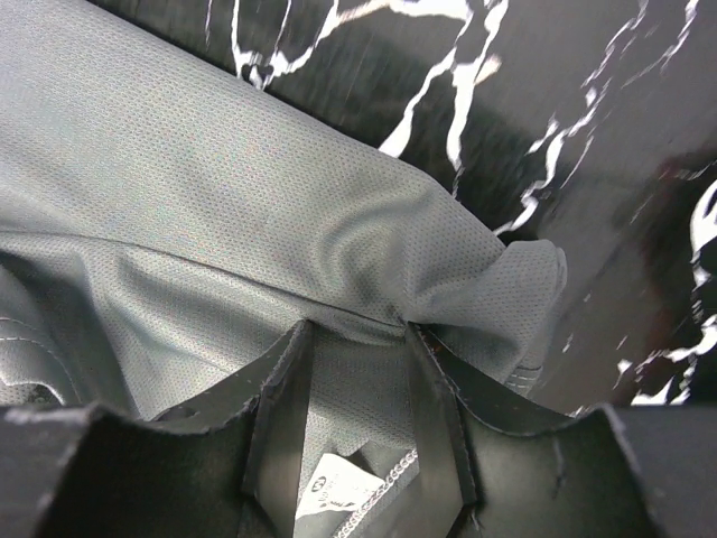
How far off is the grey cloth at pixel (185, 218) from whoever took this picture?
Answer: About 143 mm from the camera.
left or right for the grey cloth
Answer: Looks like left.
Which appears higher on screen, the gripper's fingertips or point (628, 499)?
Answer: In the camera image, the gripper's fingertips appear higher than point (628, 499).
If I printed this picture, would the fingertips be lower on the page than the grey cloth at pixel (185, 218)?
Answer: Yes.
